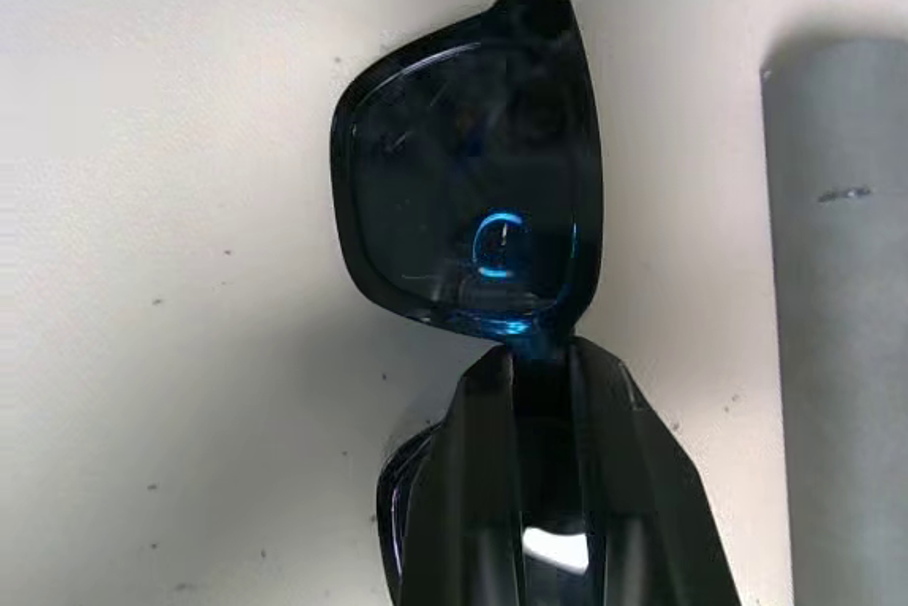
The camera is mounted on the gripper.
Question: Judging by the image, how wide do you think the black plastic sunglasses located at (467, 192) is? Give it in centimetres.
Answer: I'd put it at 5.8 centimetres.

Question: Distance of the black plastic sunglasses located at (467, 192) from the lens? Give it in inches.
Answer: Somewhere near 4.7 inches.

